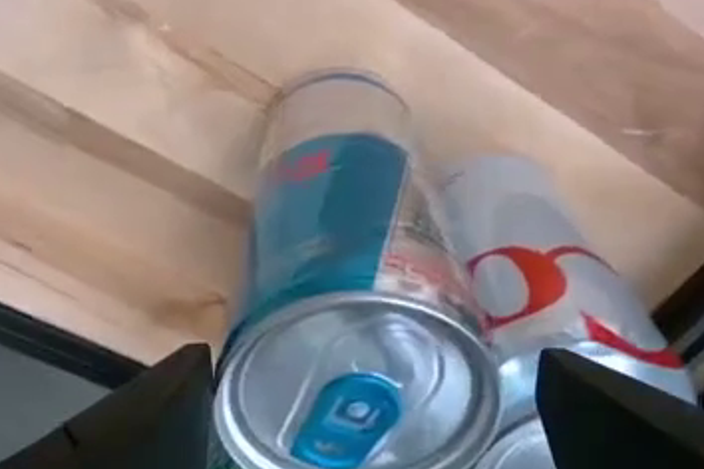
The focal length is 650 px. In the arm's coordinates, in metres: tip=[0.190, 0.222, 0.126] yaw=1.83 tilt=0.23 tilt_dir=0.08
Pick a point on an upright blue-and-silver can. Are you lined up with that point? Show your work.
Upright blue-and-silver can: at (349, 408)
Spot straight below the gripper: (391, 329)
Error right in the picture ≈ -0.008 m
Error up in the picture ≈ -0.017 m
Picture right, in the arm's axes = (cos(yaw), sin(yaw)) = (cos(1.83), sin(1.83)) = (-0.256, 0.967)
Picture up, in the arm's axes = (-sin(yaw), cos(yaw)) = (-0.967, -0.256)
Move = error right · picture right + error up · picture up = -0.008 · (-0.256, 0.967) + (-0.017) · (-0.967, -0.256) = (0.018, -0.003) m
New position = tip + move = (0.190, 0.222) + (0.018, -0.003) = (0.208, 0.219) m
Distance to move = √(0.018² + (-0.003)²) = 0.018 m
Lined up (within 0.02 m)? 0.018 < 0.02, so yes
